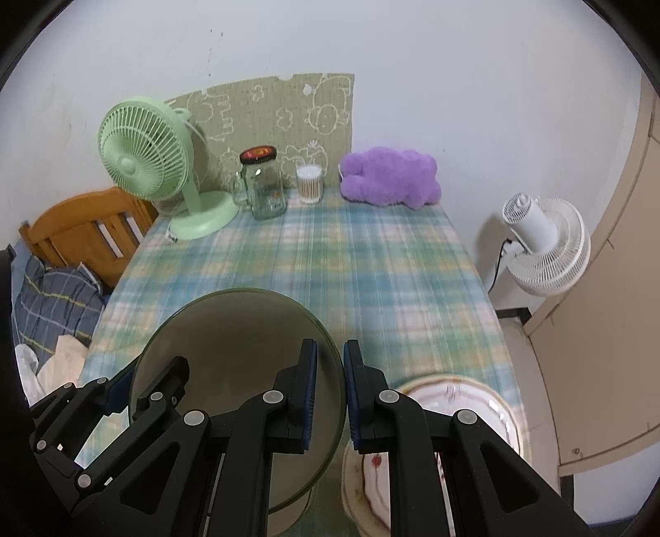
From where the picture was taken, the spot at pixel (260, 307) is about 5.7 inches away.
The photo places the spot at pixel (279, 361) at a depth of 5.6 inches.
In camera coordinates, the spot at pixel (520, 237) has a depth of 19.4 inches.
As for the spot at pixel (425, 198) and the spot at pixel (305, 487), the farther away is the spot at pixel (425, 198).
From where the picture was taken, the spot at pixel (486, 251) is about 30.1 inches away.
